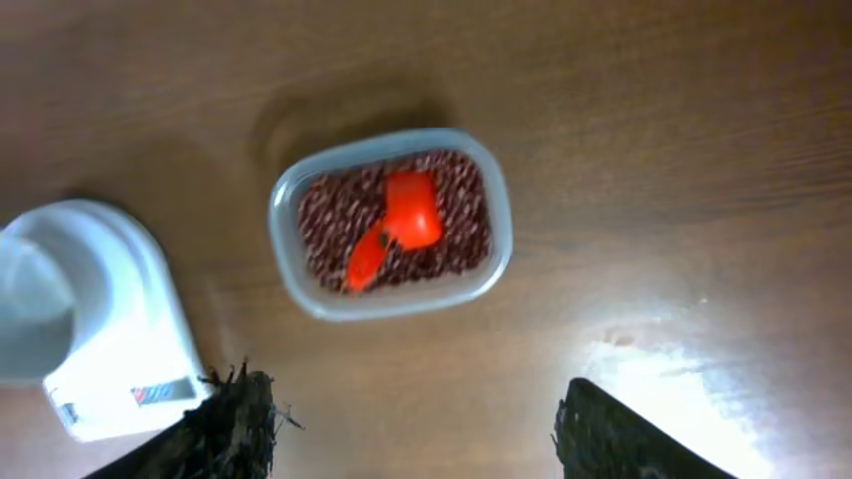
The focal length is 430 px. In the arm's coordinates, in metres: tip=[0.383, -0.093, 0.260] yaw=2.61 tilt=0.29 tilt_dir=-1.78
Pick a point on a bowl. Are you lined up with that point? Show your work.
Bowl: pixel (409, 298)
Spot straight below the gripper: (453, 240)
Gap right in the picture ≈ -0.030 m
Gap up in the picture ≈ -0.038 m
Picture right, in the arm's axes = (cos(yaw), sin(yaw)) = (cos(2.61), sin(2.61)) = (-0.862, 0.507)
Picture up, in the arm's axes = (-sin(yaw), cos(yaw)) = (-0.507, -0.862)
Move = gap right × picture right + gap up × picture up = -0.030 × (-0.862, 0.507) + (-0.038) × (-0.507, -0.862) = (0.045, 0.018) m
Goal = tip + move = (0.383, -0.093) + (0.045, 0.018) = (0.428, -0.075) m
Distance to move = √(0.045² + 0.018²) = 0.048 m
Lined up (within 0.02 m)? 0.048 ≥ 0.02, so no
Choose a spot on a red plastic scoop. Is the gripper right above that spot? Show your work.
Red plastic scoop: pixel (409, 226)
Spot straight below the gripper: (453, 240)
Gap right in the picture ≈ -0.030 m
Gap up in the picture ≈ 0.011 m
Picture right, in the arm's axes = (cos(yaw), sin(yaw)) = (cos(2.61), sin(2.61)) = (-0.862, 0.507)
Picture up, in the arm's axes = (-sin(yaw), cos(yaw)) = (-0.507, -0.862)
Move = gap right × picture right + gap up × picture up = -0.030 × (-0.862, 0.507) + 0.011 × (-0.507, -0.862) = (0.020, -0.025) m
Goal = tip + move = (0.383, -0.093) + (0.020, -0.025) = (0.403, -0.118) m
Distance to move = √(0.020² + (-0.025)²) = 0.032 m
Lined up (within 0.02 m)? 0.032 ≥ 0.02, so no
